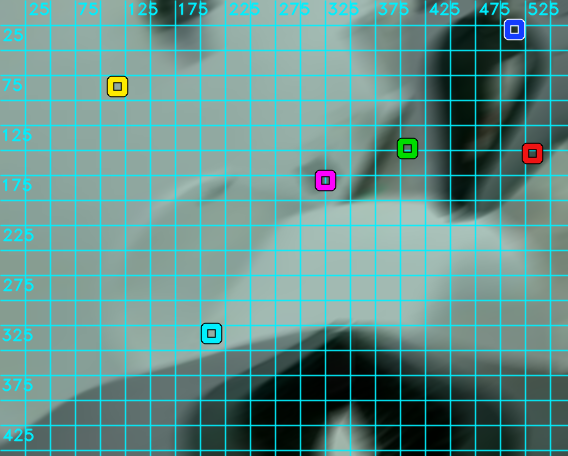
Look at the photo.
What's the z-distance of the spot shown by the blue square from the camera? approximately 6.4 centimeters
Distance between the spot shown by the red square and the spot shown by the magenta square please approximately 79.6 centimeters
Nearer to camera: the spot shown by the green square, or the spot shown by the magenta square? the spot shown by the magenta square
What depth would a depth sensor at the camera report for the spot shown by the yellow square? approximately 67.2 centimeters
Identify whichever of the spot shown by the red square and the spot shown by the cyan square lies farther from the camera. the spot shown by the cyan square
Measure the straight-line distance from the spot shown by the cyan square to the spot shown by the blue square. approximately 45.9 centimeters
